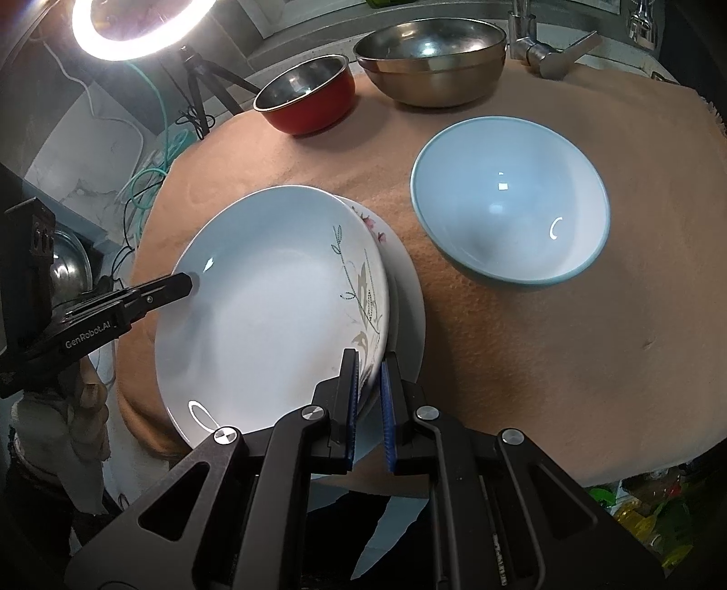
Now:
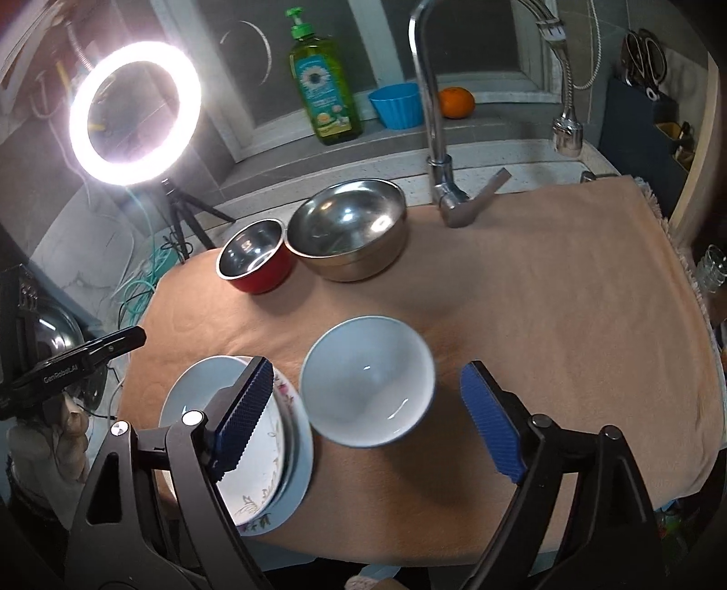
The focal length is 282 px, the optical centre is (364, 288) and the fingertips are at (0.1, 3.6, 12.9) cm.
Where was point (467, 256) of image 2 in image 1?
[568, 102]
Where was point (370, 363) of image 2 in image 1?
[506, 180]
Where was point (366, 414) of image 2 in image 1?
[507, 243]
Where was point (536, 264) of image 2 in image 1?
[635, 128]
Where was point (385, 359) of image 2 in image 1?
[524, 176]
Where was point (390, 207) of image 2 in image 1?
[482, 35]
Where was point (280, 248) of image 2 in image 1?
[342, 74]
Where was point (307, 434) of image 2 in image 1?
[414, 286]
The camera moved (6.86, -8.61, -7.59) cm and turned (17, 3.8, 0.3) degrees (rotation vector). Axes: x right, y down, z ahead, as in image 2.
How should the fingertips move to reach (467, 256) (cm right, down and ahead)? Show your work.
Match in image 1: (568, 102)
Lens distortion: too large to triangulate
Depth ≈ 31.3 cm
Right of the camera ≈ 12.0 cm
Down from the camera ≈ -3.7 cm
From the fingertips = (right, down, depth) - fingertips = (12.0, -3.7, 31.3) - (0.1, 3.6, 12.9) = (11.9, -7.3, 18.4) cm
Between the fingers? no
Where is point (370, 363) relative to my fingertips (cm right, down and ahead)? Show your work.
Match in image 1: (506, 180)
Lens distortion: too large to triangulate
Depth ≈ 24.7 cm
Right of the camera ≈ 0.6 cm
Down from the camera ≈ 6.8 cm
From the fingertips = (right, down, depth) - fingertips = (0.6, 6.8, 24.7) - (0.1, 3.6, 12.9) = (0.5, 3.2, 11.8) cm
Between the fingers? no
